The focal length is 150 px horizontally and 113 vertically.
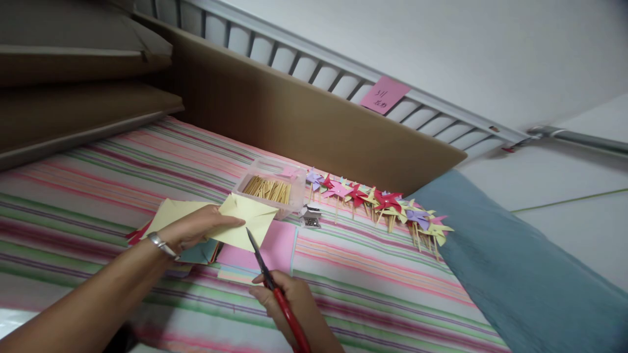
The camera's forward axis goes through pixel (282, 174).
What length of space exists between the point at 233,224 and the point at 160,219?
147 millimetres

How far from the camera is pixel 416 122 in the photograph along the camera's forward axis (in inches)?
29.13

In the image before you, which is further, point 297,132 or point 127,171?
point 297,132

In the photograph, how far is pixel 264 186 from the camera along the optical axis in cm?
49.1

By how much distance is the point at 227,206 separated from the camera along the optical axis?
0.879 feet

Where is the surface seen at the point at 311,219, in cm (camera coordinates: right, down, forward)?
(8.7, 18.0, 46.5)

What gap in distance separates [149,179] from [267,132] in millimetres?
550

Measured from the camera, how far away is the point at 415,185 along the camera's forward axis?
80.8cm

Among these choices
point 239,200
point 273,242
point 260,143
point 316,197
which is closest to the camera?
point 239,200

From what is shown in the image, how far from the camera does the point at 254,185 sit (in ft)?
1.523

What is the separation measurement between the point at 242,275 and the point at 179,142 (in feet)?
1.848

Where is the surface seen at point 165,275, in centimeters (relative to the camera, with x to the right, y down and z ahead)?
(-19.5, 22.3, 25.7)

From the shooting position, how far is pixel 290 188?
0.512m

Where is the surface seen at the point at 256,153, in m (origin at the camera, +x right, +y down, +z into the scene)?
(-0.115, -0.124, 0.670)

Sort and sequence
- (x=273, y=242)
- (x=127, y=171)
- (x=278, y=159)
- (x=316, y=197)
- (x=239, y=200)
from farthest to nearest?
(x=278, y=159) > (x=316, y=197) > (x=127, y=171) > (x=273, y=242) > (x=239, y=200)

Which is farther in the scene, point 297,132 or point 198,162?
point 297,132

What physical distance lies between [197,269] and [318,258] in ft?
0.850

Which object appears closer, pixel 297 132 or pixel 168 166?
pixel 168 166

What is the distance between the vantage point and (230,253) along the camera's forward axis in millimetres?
301

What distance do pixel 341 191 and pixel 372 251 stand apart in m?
0.254

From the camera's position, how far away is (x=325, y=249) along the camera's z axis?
0.400 m

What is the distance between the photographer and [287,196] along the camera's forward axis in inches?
18.54

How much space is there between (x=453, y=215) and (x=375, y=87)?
77.3cm
